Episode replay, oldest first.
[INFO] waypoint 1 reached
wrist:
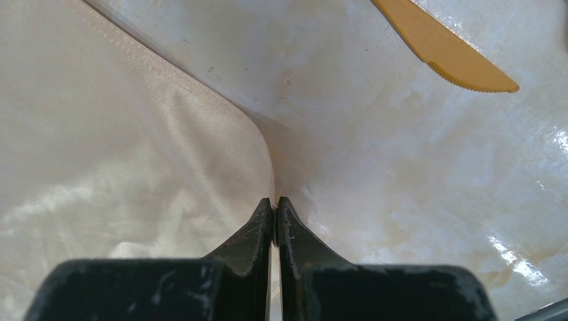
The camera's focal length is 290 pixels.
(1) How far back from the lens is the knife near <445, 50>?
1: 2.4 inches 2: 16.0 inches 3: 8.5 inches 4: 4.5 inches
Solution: 4
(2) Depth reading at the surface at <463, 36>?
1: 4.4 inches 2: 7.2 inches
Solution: 1
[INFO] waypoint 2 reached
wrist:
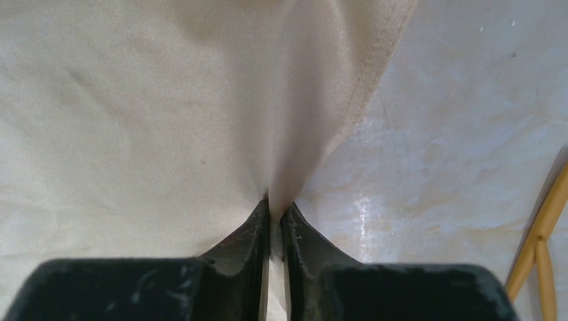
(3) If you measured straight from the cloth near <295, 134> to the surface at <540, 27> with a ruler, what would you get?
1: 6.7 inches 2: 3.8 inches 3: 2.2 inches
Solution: 2
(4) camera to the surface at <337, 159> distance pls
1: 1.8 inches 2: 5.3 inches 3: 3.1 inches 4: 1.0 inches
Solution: 2
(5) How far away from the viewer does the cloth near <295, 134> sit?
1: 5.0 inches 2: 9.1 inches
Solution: 1
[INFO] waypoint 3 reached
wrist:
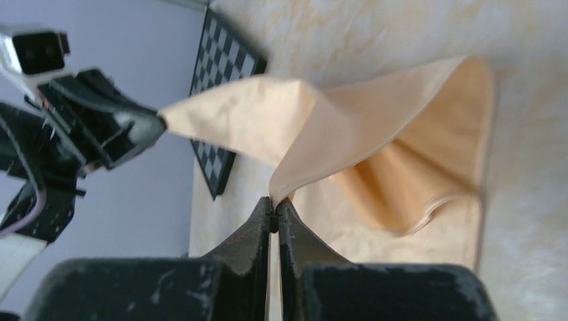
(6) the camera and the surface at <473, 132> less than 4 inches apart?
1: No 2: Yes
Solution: 1
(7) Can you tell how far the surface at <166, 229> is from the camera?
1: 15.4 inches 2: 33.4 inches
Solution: 2
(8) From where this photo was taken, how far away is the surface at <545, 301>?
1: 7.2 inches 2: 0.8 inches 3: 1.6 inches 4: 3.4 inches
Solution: 1
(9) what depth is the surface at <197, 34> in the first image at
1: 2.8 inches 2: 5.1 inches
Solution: 2
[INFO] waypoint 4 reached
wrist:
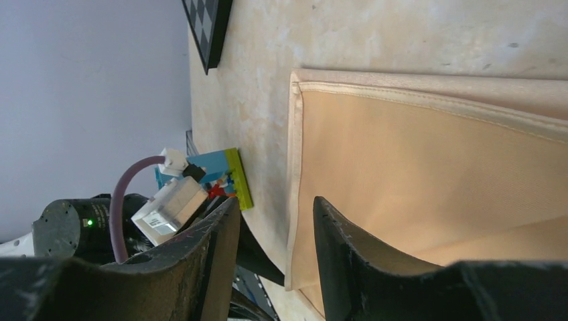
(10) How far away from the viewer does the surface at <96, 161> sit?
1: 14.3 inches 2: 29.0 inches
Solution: 2
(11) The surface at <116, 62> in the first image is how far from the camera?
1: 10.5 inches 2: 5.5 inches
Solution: 2
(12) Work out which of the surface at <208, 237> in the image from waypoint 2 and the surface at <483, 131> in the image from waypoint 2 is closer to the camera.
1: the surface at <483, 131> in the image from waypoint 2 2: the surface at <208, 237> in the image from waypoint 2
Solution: 1
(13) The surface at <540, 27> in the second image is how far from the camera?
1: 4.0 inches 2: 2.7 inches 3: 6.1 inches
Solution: 1
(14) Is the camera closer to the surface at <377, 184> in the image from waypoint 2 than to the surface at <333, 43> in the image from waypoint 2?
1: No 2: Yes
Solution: 1
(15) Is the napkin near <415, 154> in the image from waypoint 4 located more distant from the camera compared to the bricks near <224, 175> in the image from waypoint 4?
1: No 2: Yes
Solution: 1
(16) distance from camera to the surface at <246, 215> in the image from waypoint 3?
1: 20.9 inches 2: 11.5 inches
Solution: 1
